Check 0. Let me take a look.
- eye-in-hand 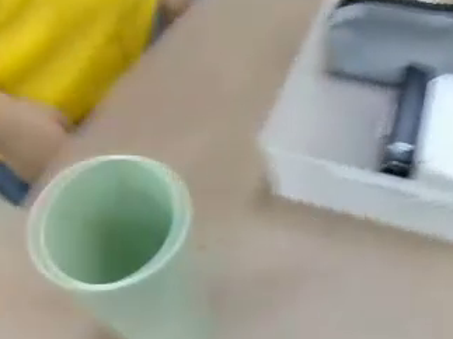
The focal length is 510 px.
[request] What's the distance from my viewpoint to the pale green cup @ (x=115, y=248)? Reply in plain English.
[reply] Its depth is about 13.8 inches.
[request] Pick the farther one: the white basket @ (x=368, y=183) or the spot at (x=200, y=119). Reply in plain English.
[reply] The spot at (x=200, y=119).
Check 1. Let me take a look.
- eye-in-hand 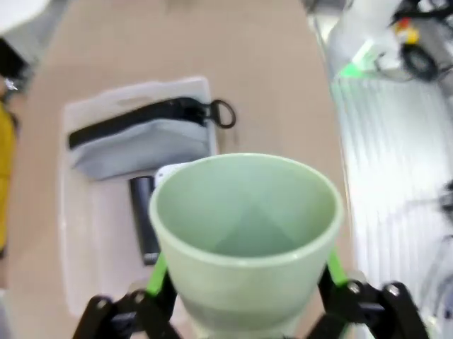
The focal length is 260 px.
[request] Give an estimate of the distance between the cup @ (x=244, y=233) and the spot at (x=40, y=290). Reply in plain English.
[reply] Just about 16.0 inches.
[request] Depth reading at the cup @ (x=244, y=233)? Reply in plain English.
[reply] 6.0 inches from the camera.
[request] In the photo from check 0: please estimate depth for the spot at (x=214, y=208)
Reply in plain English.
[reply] I'd estimate 18.4 inches.
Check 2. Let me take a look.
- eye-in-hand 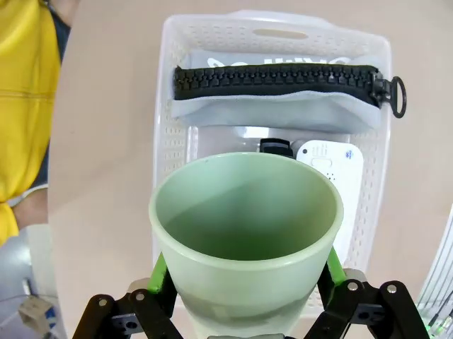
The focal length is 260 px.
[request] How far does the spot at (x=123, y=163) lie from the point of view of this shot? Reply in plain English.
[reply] Roughly 12.1 inches from the viewpoint.
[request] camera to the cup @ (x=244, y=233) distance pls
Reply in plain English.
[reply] Estimated at 6.0 inches.
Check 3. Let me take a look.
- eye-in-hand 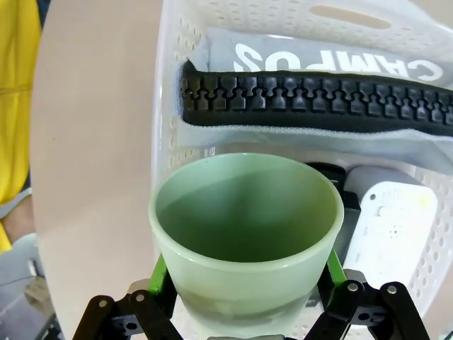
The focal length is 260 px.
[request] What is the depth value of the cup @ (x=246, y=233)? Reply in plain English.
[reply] Somewhere near 6.0 inches.
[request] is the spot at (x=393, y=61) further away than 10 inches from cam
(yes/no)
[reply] No
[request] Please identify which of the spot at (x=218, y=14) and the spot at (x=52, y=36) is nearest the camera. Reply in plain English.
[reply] The spot at (x=218, y=14) is nearer the lens.
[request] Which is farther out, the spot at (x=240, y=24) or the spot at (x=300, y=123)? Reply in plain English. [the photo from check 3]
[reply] It would be the spot at (x=240, y=24).
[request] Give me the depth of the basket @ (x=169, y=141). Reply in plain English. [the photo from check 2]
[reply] Close to 10.2 inches.
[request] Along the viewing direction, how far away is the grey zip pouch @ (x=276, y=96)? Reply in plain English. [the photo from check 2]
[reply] Depth: 7.3 inches.
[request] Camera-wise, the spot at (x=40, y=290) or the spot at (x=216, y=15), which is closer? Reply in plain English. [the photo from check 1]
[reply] The spot at (x=40, y=290) is in front.
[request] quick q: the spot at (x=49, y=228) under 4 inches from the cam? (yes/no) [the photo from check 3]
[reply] No
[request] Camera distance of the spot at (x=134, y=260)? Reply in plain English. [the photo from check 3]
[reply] It's 10.0 inches away.
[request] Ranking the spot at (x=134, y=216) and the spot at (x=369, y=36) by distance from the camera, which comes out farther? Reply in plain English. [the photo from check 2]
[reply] Probably the spot at (x=134, y=216).
